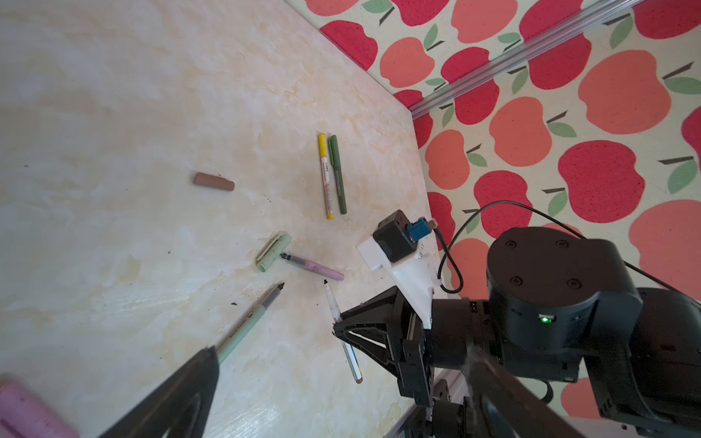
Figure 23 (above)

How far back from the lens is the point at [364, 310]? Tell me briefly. Roughly 27.6 cm from the viewpoint.
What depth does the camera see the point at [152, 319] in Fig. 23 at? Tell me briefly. Roughly 21.4 cm.
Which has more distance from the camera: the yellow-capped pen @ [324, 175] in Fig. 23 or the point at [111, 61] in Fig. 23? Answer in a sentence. The yellow-capped pen @ [324, 175] in Fig. 23 is further.
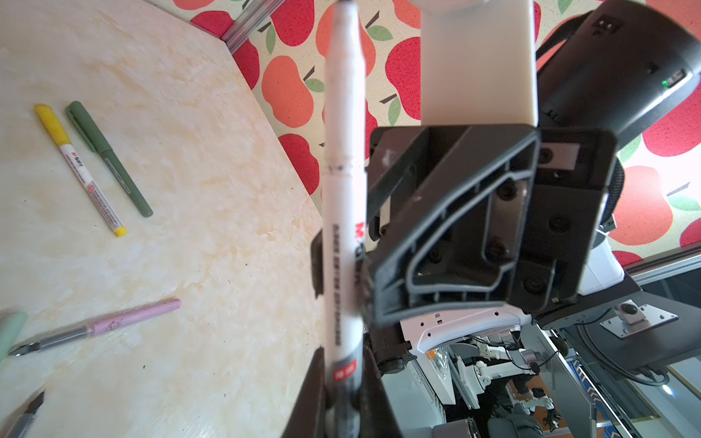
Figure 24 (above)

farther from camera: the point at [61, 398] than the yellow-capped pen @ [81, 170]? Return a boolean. False
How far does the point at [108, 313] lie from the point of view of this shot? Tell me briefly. Depth: 23.2 cm.
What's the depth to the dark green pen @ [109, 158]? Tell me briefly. Roughly 27.8 cm.
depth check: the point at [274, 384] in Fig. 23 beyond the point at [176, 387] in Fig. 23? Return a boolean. True
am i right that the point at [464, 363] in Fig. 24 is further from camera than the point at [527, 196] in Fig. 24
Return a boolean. True
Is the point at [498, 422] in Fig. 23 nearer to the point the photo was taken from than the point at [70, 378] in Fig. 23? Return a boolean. True
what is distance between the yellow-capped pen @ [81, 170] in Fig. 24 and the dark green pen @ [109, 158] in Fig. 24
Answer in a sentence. That's roughly 3.4 cm.
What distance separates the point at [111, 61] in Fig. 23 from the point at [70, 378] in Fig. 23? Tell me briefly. Estimated: 25.0 cm.
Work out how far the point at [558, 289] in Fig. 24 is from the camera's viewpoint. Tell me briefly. Looks like 11.2 cm.
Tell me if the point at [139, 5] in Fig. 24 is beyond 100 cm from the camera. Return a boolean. False
